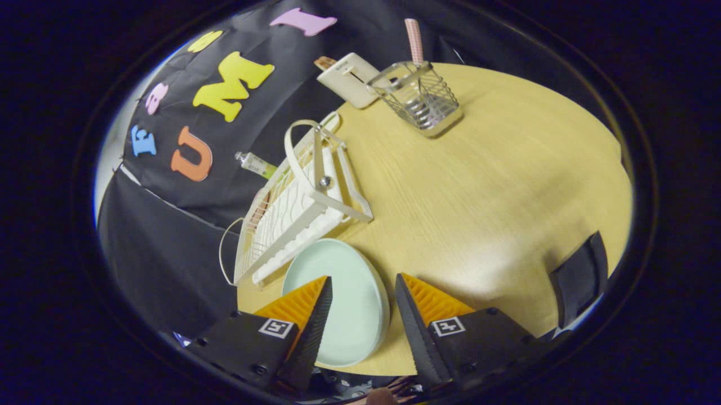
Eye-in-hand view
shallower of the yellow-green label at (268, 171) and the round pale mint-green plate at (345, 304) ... the round pale mint-green plate
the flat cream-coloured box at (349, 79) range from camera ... 32.8 cm
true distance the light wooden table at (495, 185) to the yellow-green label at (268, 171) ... 61.6 cm
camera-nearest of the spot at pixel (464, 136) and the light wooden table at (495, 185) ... the light wooden table at (495, 185)
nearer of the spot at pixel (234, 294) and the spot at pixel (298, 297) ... the spot at pixel (298, 297)
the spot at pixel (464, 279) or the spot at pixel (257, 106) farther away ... the spot at pixel (257, 106)
